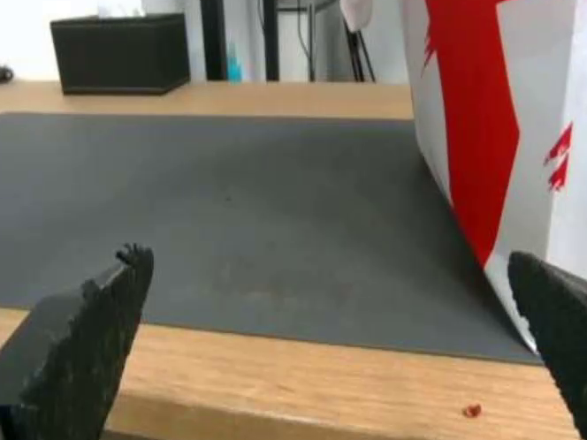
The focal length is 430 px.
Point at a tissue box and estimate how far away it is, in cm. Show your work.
Location: (107, 56)
Endpoints: (55, 57), (187, 53)
Span in pixels = sqrt((187 - 55)^2 + (57 - 53)^2) = 132 px
Actual span: about 23.4 cm
Depth = focal length * actual span / span in pixels = 430 * 23.4 / 132 = 76.2 cm
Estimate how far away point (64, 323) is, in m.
0.089
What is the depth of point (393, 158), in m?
0.485
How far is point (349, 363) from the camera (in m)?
0.252
